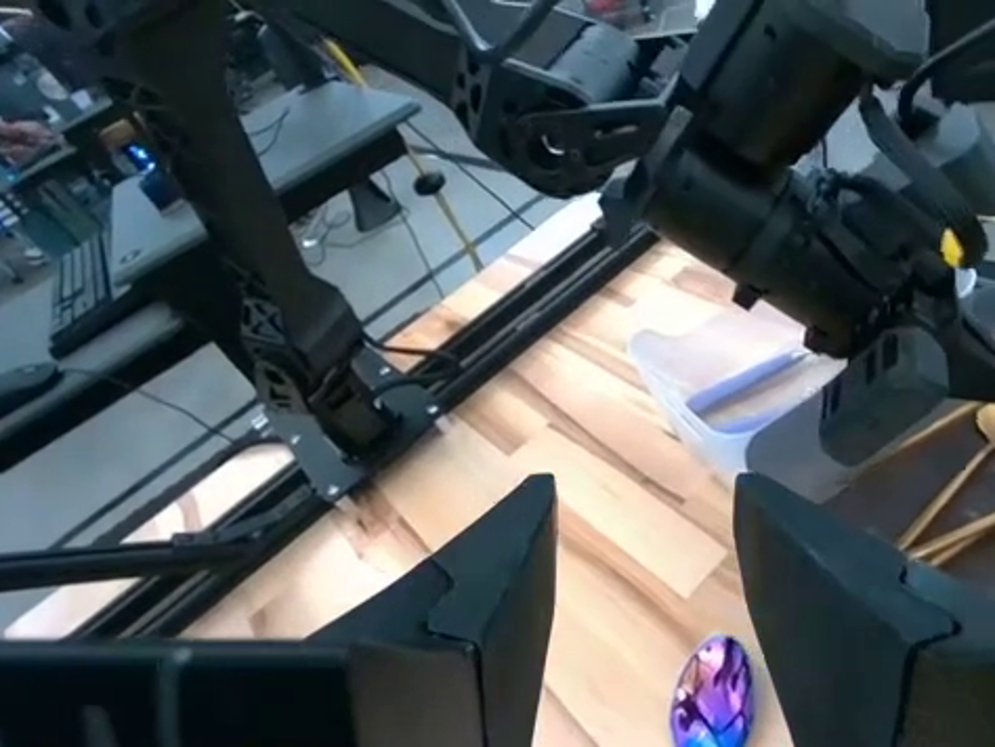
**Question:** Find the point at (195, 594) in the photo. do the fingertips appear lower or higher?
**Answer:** Higher

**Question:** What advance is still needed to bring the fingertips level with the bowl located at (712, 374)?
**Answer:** Approx. 41.7 cm

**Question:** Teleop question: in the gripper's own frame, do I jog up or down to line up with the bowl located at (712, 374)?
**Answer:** Down

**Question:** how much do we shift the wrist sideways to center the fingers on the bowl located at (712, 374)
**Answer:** 8.6 cm right

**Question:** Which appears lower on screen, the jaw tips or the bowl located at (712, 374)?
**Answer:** The jaw tips

